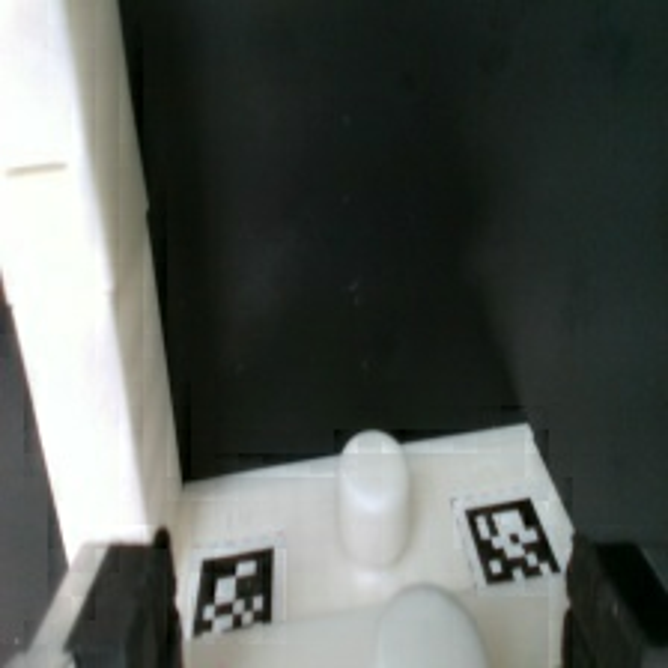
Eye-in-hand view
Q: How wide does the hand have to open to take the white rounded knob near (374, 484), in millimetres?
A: about 19 millimetres
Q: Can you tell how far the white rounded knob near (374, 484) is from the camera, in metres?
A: about 0.127 metres
